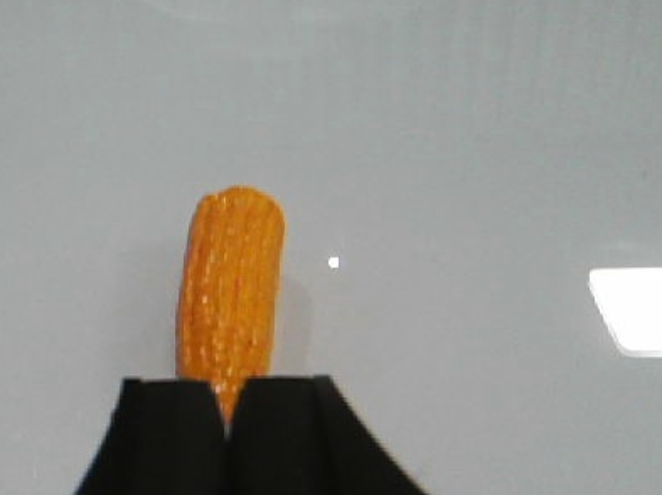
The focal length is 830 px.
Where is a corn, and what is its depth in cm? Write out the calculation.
Location: (238, 226)
Edge pixels: (181, 297), (273, 307)
Size in pixels = √((273 - 181)² + (307 - 297)²) = 93 px
Real size ≈ 3.9 cm
Depth = focal length · real size / size in pixels = 830 · 3.9 / 93 = 34.8 cm
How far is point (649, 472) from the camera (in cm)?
30.1
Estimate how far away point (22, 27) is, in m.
0.733
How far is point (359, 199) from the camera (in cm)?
46.4
